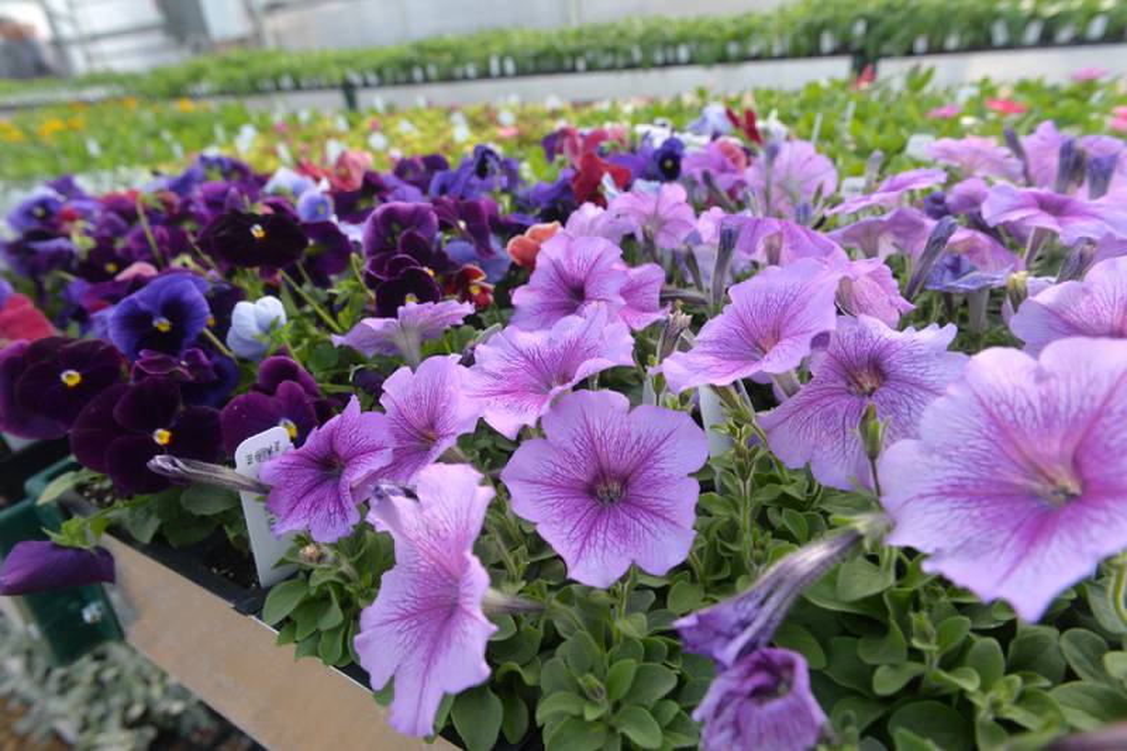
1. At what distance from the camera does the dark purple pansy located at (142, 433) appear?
408 millimeters
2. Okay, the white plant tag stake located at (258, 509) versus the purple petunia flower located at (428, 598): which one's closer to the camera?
The purple petunia flower
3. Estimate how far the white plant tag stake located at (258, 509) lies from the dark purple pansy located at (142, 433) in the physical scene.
79 millimeters
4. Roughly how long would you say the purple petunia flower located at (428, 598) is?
82 millimeters
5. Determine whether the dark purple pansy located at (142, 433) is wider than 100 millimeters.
No
